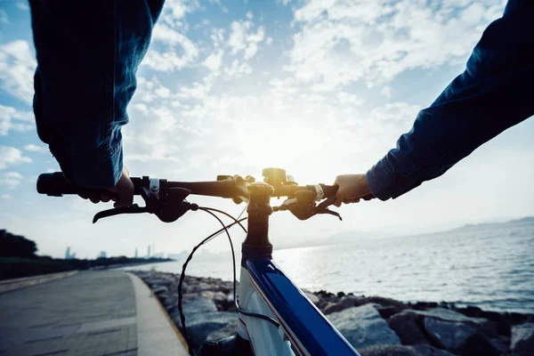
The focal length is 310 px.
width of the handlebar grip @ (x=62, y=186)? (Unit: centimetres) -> 3.5
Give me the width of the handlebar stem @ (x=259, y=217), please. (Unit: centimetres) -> 3.4
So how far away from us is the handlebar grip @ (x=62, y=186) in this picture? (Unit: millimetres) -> 483
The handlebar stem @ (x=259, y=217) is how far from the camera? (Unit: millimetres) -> 546
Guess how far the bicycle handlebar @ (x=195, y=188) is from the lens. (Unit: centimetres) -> 55.3
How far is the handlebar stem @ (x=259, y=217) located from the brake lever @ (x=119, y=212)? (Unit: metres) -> 0.226
